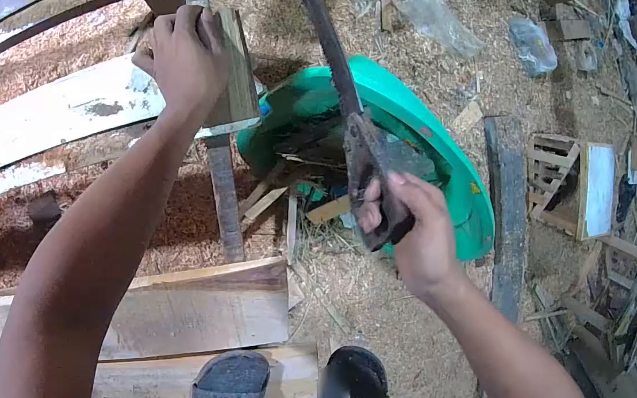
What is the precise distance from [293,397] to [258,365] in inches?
4.11

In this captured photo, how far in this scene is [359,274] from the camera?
108.4cm

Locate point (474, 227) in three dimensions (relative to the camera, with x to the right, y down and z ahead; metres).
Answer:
(0.415, 0.062, 0.869)

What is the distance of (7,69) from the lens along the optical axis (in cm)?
68.3

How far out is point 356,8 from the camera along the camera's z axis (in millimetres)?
927

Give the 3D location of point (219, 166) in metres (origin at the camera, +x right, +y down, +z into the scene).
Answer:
(-0.131, -0.045, 0.460)

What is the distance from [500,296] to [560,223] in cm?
34.4

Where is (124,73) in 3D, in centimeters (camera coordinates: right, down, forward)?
(-23.5, -16.9, 38.2)

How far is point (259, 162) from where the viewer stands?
0.83 metres

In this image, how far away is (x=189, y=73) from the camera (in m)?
0.34

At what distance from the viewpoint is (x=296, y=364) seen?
506 millimetres

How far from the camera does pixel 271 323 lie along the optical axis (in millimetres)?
486

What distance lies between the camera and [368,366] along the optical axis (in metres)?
0.53

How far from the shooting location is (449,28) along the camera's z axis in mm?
948

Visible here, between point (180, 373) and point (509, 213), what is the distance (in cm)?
107.2
